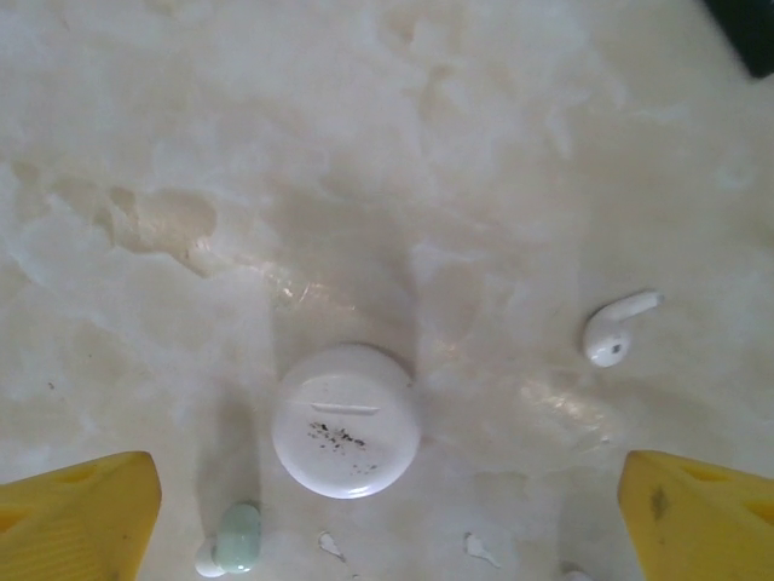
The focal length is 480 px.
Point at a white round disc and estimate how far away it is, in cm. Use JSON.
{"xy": [347, 420], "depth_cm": 14.8}
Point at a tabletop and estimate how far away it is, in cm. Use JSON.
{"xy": [363, 145], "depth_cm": 16.8}
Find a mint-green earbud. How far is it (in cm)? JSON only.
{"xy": [238, 536], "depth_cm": 15.6}
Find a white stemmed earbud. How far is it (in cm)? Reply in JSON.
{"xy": [617, 329], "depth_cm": 16.0}
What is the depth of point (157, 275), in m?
0.17
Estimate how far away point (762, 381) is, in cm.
16.7
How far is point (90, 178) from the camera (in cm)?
16.9
